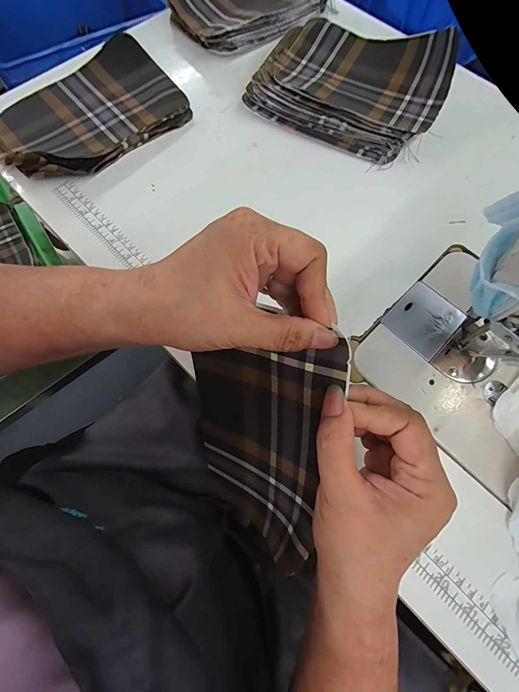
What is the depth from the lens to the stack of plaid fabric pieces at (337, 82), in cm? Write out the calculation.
Edges: (245, 90), (449, 90)
Real span across the line of sight ≈ 24.4 cm
Span in the image = 449 − 245 = 204 px
Focal length ≈ 320 px
Depth = focal length × real span ÷ span in the image = 320 × 24.4 ÷ 204 = 38.3 cm
